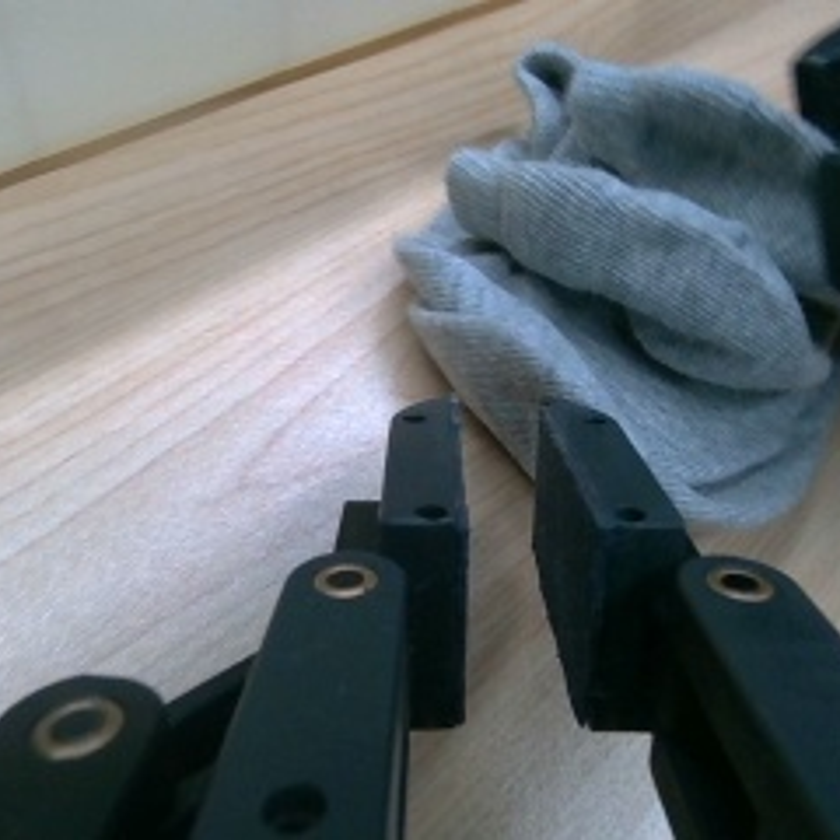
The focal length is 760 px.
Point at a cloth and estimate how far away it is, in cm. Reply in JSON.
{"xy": [617, 264], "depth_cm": 10.4}
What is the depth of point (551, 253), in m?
0.110
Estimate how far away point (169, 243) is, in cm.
14.1
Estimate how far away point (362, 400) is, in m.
0.129
